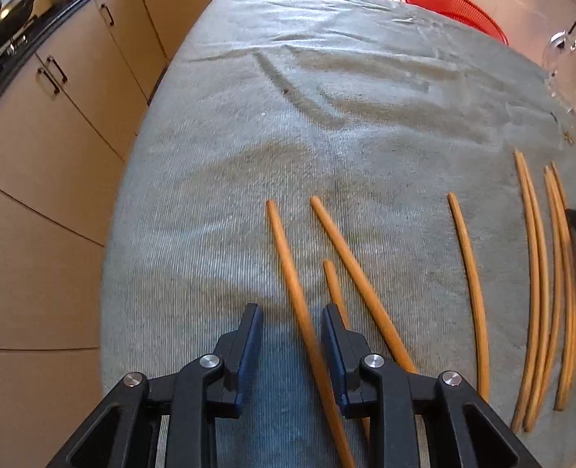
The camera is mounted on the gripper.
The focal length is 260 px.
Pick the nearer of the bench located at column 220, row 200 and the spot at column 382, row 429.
The spot at column 382, row 429, I think.
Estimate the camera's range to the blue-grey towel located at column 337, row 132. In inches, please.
6.3 inches or so.
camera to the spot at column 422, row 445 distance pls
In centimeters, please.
The depth is 9.1 centimeters.
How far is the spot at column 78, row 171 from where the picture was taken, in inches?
I'd say 26.0 inches.
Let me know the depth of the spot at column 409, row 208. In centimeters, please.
Around 14.3 centimeters.
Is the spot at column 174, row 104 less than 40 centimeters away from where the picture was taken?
yes
